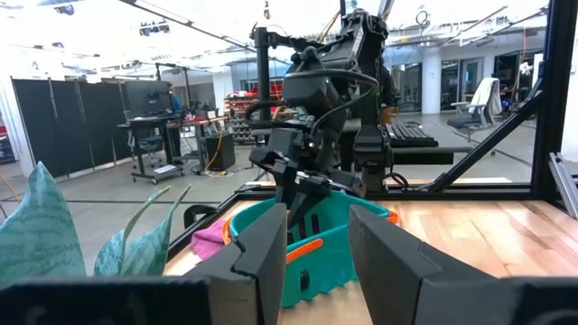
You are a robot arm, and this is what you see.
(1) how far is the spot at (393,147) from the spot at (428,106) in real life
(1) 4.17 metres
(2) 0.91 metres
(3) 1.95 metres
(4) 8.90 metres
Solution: 1
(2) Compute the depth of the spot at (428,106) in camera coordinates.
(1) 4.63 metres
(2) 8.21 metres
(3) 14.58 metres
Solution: 1
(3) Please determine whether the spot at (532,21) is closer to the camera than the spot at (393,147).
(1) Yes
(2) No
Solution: 2
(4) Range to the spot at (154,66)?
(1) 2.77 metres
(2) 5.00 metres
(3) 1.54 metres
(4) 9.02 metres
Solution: 2
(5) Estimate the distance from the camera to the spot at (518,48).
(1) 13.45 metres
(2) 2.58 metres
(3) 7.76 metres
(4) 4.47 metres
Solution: 4
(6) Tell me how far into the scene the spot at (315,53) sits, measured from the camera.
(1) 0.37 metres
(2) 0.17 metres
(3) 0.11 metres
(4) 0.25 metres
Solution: 1
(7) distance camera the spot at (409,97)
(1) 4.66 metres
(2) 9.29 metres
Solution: 1
